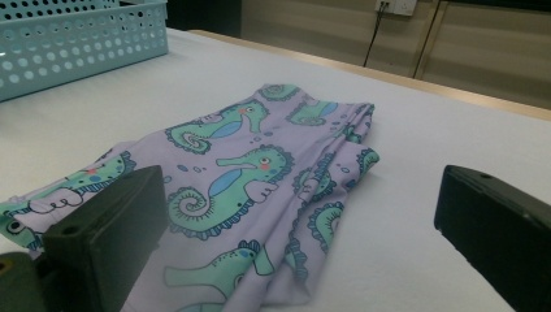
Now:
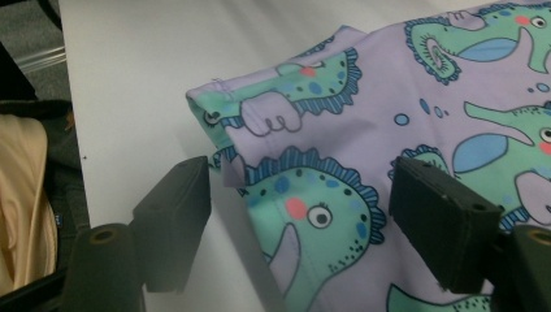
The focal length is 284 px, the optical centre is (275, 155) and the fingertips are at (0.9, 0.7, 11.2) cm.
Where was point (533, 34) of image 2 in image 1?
[248, 115]
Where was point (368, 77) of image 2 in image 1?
[140, 164]
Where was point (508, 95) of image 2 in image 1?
[241, 148]
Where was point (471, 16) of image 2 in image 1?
[215, 115]
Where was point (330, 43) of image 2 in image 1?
[110, 153]
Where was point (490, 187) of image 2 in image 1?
[231, 196]
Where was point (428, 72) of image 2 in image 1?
[186, 150]
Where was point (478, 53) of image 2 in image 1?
[221, 133]
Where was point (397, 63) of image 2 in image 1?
[161, 151]
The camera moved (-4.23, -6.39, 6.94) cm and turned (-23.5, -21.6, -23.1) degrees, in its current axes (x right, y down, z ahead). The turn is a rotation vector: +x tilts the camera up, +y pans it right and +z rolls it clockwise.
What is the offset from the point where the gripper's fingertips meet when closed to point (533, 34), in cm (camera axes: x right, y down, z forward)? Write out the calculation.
In image 1: (248, 115)
Lens distortion: small
Corrected for the turn = (248, 115) rotated by (23.5, 21.6, 23.1) degrees = (411, -8)
Shift in x = 411 - 533 = -122 px
Pixels from centre = 411 - 275 = 136 px
Depth = (focal length · move right - pixels from centre · move ahead) / shift = (284 · (-4.23) - 136 · 6.94) / (-122) = (-1201.32 - 943.84) / (-122) = -2145.16 / (-122) = 17.6 cm
Right of the camera ≈ 16.2 cm
Down from the camera ≈ -7.5 cm
Offset = (right, down, depth) - fingertips = (16.2, -7.5, 17.6) - (0.9, 0.7, 11.2) = (15.3, -8.2, 6.4) cm
If I closed now, would that point be between the fingertips? no
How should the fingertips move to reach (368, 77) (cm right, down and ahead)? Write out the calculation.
In image 1: (140, 164)
Lens distortion: small
Corrected for the turn = (140, 164) rotated by (23.5, 21.6, 23.1) degrees = (279, 15)
Shift in x = 279 - 368 = -89 px
Pixels from centre = 279 - 275 = 4 px
Depth = (focal length · move right - pixels from centre · move ahead) / shift = (284 · (-4.23) - 4 · 6.94) / (-89) = (-1201.32 - 27.76) / (-89) = -1229.08 / (-89) = 13.8 cm
Right of the camera = (x - centre x) · depth / focal length = (368 - 275) · 13.8 / 284 = 4.5 cm
Down from the camera = (y - centre y) · depth / focal length = (77 - 155) · 13.8 / 284 = -3.8 cm
Offset = (right, down, depth) - fingertips = (4.5, -3.8, 13.8) - (0.9, 0.7, 11.2) = (3.6, -4.5, 2.6) cm
If I closed now, would that point be between the fingertips? no
